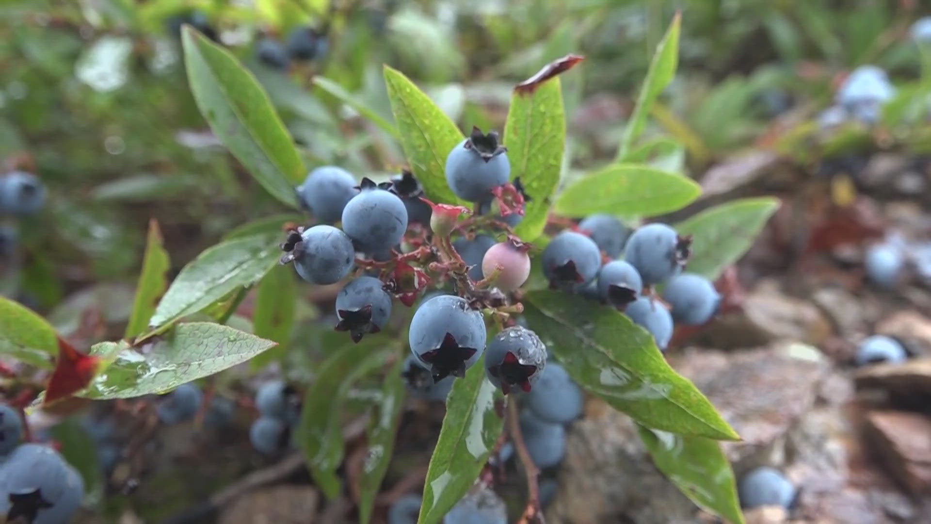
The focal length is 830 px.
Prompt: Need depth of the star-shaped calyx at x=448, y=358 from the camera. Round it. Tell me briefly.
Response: 9 centimetres from the camera.

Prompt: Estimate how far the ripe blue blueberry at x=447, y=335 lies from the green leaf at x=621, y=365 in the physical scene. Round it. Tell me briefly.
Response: Best guess: 3 centimetres.

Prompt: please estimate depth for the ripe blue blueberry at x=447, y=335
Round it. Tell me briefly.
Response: Depth: 9 centimetres.

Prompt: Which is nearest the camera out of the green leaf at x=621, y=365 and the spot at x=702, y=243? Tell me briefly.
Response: Closer: the green leaf at x=621, y=365

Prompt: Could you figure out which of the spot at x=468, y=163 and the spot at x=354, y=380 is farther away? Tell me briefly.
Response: The spot at x=354, y=380, it's more distant.

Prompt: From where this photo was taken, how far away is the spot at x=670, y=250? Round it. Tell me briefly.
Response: Roughly 11 centimetres from the viewpoint.

